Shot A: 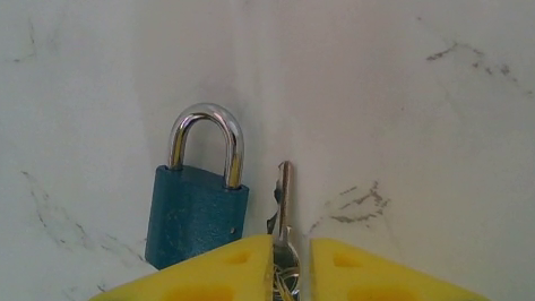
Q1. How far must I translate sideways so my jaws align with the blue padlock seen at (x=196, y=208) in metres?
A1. left: 0.022m

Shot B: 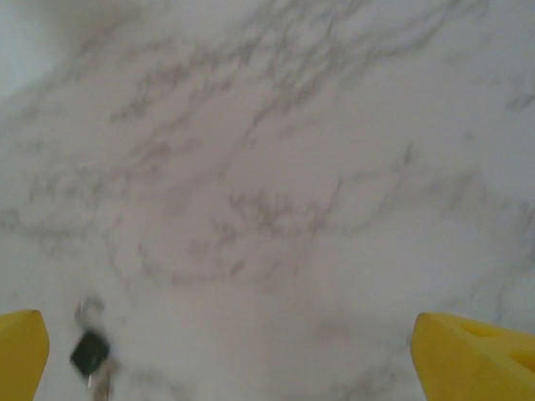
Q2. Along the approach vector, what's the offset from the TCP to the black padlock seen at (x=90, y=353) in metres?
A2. approx. 0.162m

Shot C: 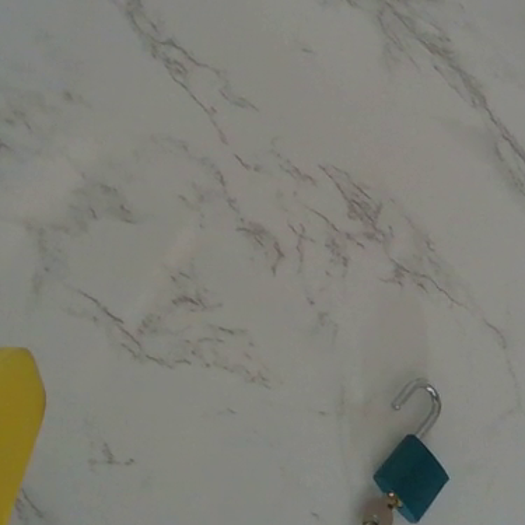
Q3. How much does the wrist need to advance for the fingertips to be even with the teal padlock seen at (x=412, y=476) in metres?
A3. approx. 0.075m

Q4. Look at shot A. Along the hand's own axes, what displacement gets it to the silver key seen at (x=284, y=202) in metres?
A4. left: 0.002m / up: 0.004m / forward: 0.014m

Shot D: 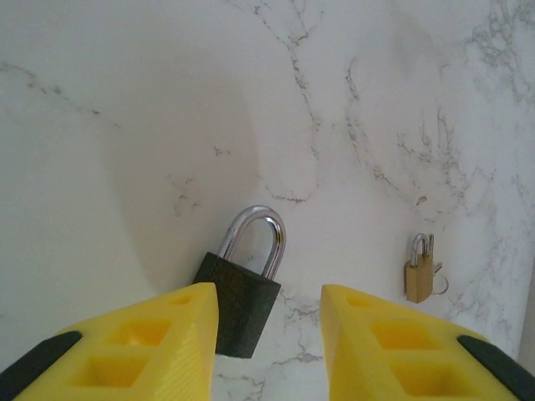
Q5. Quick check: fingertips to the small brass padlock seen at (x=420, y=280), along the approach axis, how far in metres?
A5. approx. 0.088m

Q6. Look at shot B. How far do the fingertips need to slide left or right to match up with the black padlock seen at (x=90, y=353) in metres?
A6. left: 0.119m

